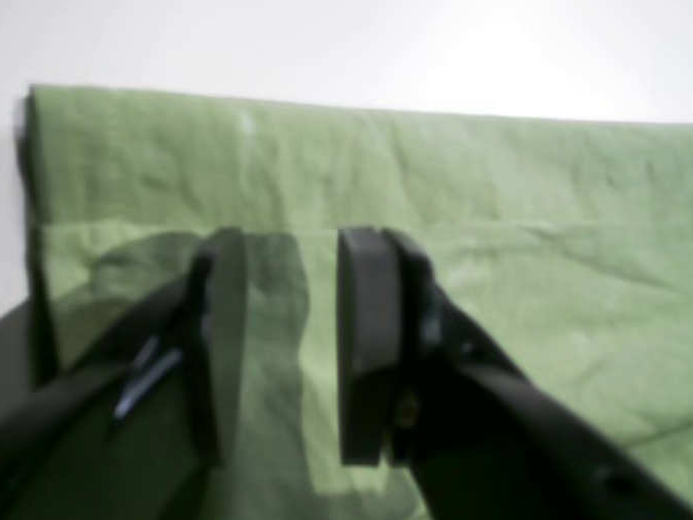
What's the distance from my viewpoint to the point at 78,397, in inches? 2.8 in
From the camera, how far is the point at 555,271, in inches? 7.4 in
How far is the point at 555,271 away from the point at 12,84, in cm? 16.7 cm
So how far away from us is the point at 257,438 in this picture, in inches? 5.2 in
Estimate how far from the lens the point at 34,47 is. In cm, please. 13.9 cm
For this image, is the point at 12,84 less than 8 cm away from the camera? no
